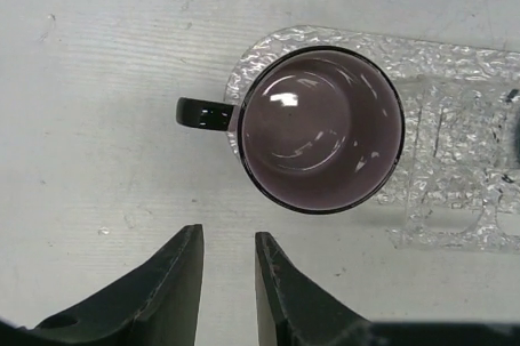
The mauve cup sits nineteen centimetres from the gripper's fingertips.
